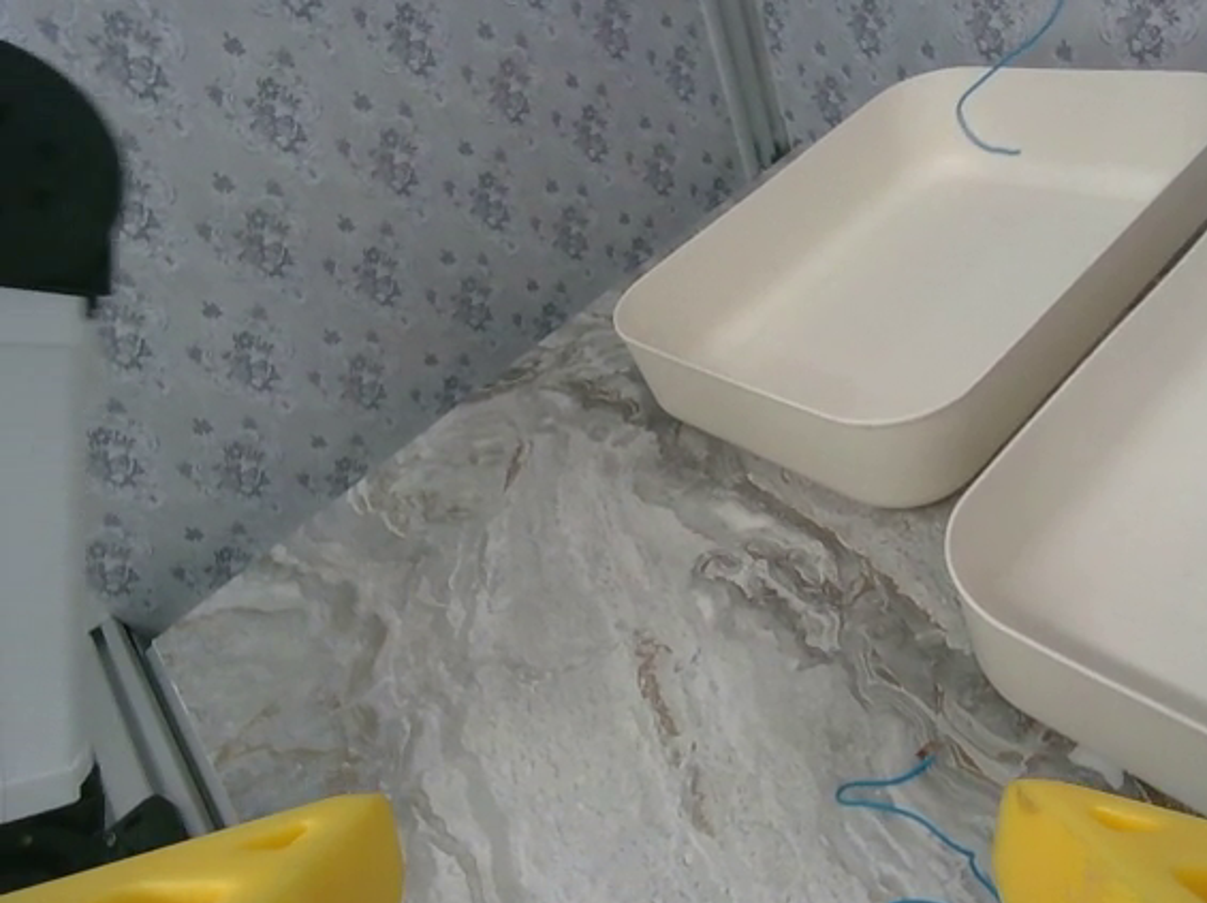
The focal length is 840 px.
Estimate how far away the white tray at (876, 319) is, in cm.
52.4
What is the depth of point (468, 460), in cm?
61.3
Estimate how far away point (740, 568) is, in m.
0.46
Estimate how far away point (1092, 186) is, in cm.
59.1
